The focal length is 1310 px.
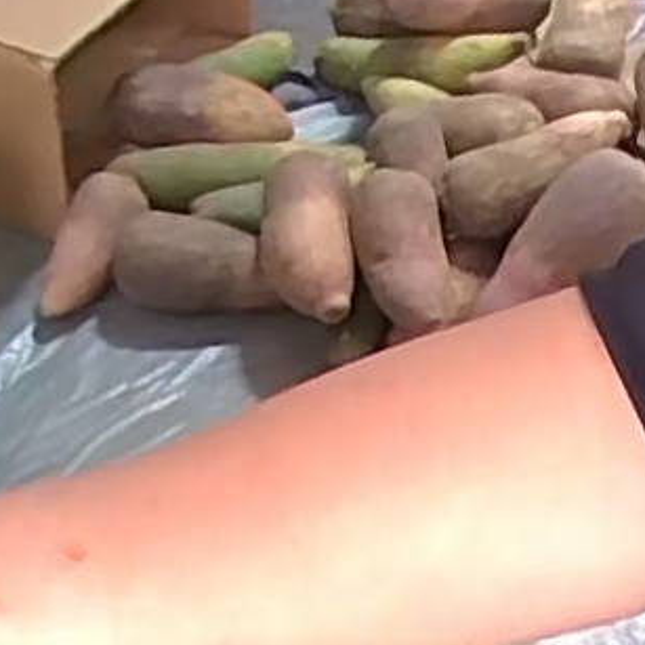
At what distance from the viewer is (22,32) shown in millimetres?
1133

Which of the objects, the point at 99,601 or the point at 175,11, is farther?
the point at 175,11

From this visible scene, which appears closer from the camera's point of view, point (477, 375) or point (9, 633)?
point (9, 633)

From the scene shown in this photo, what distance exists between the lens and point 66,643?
0.261 metres

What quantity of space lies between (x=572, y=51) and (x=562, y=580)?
2.950ft

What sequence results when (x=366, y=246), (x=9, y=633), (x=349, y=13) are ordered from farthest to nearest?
(x=349, y=13) → (x=366, y=246) → (x=9, y=633)

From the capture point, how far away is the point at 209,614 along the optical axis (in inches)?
10.68

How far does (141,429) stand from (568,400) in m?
0.706

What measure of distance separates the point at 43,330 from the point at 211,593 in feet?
2.515

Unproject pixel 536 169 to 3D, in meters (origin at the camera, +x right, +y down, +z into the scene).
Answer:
(0.162, -0.116, 0.993)

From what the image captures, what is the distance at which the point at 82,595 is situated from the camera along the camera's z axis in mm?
262

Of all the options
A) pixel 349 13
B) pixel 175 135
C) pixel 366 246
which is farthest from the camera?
pixel 349 13

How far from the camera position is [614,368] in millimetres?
285

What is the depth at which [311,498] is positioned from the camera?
27.7 cm

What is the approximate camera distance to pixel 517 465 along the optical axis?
0.919 ft

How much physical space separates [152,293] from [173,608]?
0.766 meters

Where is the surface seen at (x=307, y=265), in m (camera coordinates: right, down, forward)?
(-0.011, -0.041, 0.961)

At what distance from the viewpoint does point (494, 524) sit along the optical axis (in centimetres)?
28.3

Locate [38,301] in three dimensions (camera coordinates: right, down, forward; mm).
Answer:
(-218, -16, 1020)

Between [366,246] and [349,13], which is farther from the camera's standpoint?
[349,13]

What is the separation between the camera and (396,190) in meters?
0.968

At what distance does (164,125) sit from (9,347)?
255mm

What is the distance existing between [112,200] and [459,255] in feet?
0.939
